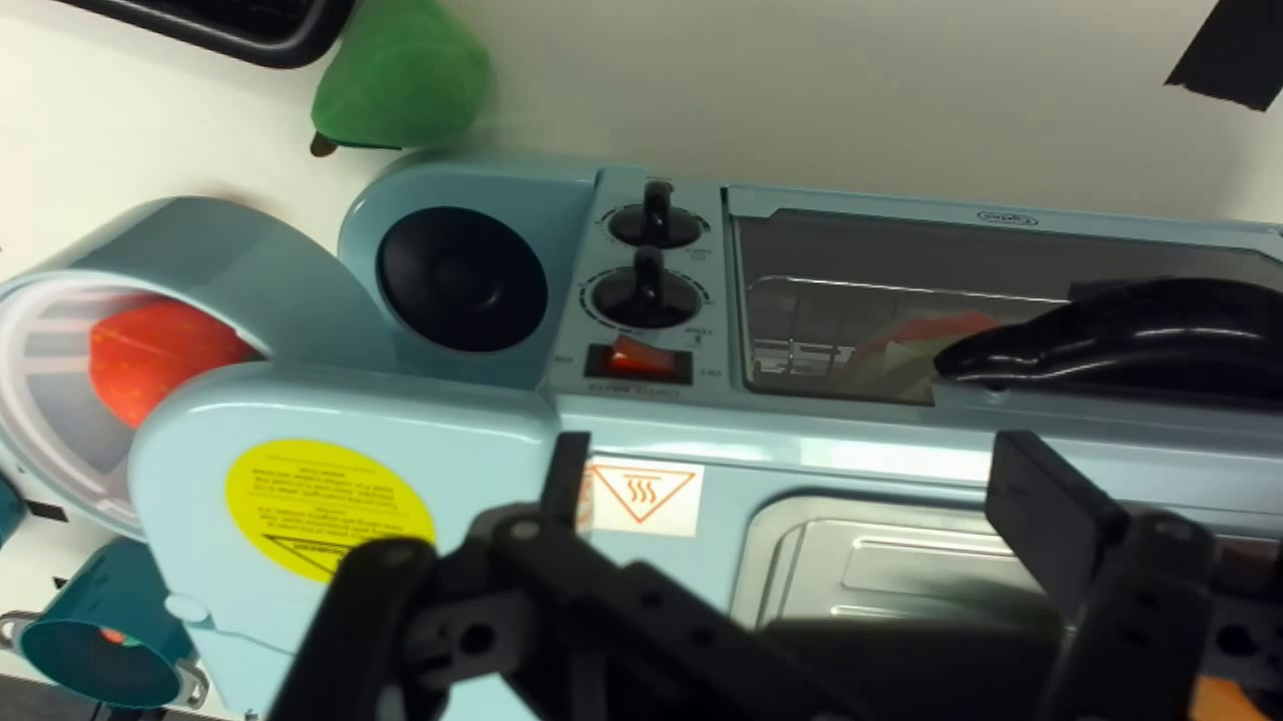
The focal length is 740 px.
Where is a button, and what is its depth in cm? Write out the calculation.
Pixel: (629, 362)
Endpoints: (588, 354), (692, 363)
Size in the image = √((692 - 588)² + (363 - 354)²) = 104 px
True size ≈ 3.1 cm
Depth = focal length · true size / size in the image = 740 · 3.1 / 104 = 22.1 cm
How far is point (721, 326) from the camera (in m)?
0.235
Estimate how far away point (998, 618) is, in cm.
23.6
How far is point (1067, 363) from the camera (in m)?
0.205
